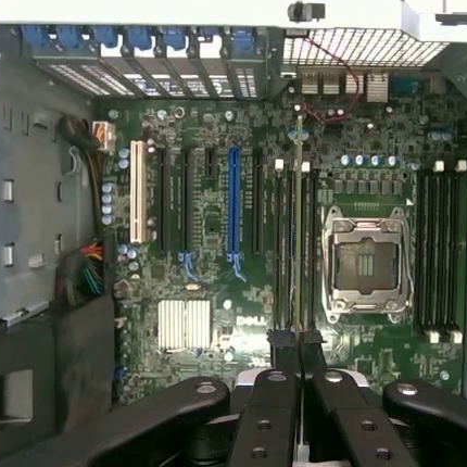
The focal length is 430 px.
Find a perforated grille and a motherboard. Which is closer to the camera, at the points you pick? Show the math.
Perforated grille: pixel (362, 48), depth ~ 29.5 cm
Motherboard: pixel (259, 217), depth ~ 36.9 cm
Comparison: 29.5 < 36.9
Answer: perforated grille
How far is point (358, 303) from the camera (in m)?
0.375
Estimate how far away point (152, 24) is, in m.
0.222
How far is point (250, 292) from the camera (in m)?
0.376
